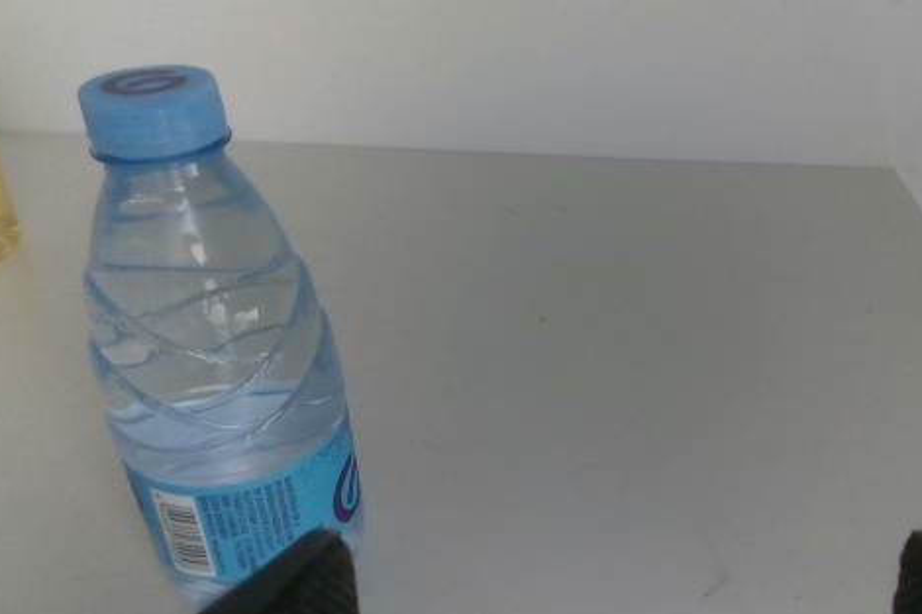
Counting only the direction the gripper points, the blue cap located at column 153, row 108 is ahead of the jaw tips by 0.109 m.
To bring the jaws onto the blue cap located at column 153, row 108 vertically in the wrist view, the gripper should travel 0.052 m up.
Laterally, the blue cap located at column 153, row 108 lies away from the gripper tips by 0.105 m left.
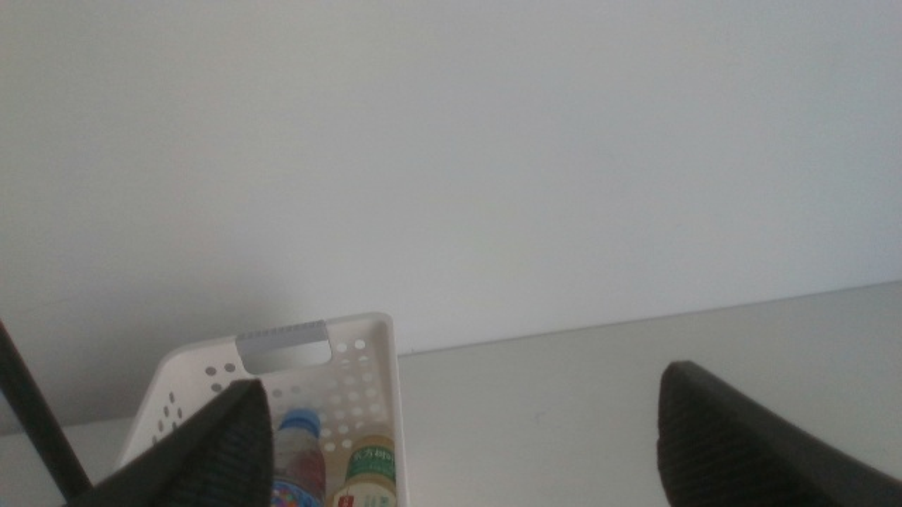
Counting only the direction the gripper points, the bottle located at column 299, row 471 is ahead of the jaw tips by 0.257 m.
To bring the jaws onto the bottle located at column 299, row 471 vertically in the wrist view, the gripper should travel 0.224 m down.
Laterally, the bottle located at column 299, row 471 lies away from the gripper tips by 0.107 m left.
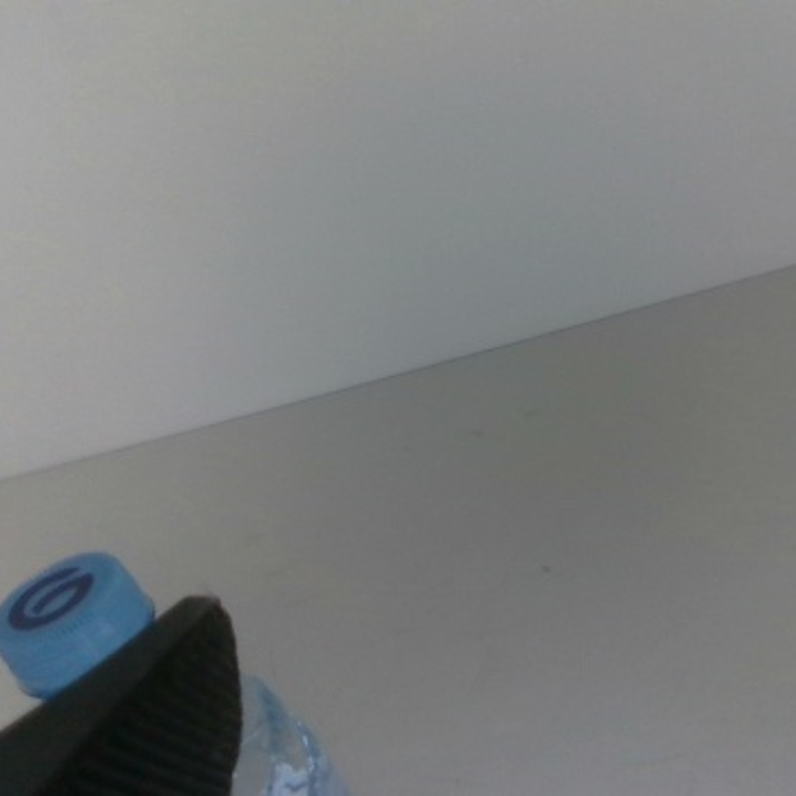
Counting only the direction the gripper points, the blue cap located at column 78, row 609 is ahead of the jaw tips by 0.086 m.
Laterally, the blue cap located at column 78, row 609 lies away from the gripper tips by 0.095 m left.
